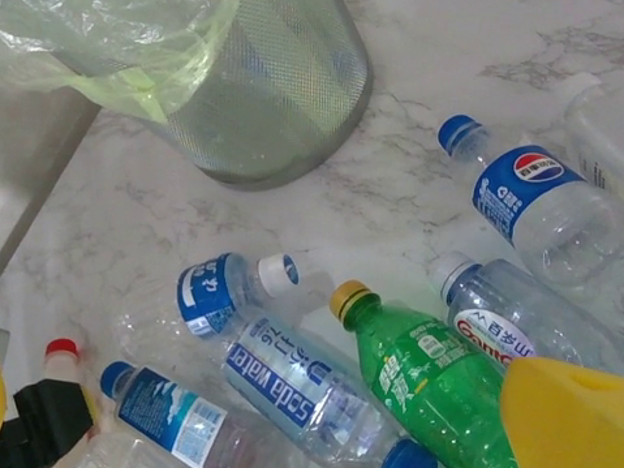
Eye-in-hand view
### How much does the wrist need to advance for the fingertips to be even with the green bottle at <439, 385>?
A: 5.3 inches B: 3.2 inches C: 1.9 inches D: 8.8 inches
A

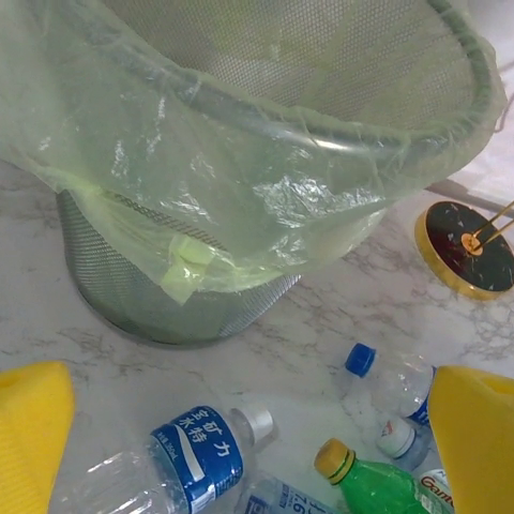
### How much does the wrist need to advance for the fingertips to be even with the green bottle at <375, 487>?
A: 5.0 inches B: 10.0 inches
A

